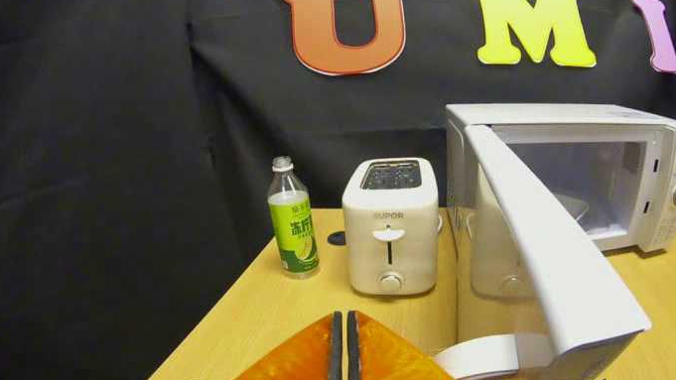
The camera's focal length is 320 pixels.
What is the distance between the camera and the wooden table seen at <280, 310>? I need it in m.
0.406 m

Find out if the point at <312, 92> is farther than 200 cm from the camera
No

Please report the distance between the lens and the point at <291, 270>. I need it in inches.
18.7 in

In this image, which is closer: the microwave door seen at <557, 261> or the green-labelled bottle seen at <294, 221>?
The microwave door

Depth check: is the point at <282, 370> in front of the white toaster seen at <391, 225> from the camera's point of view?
Yes

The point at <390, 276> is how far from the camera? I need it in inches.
15.5 in

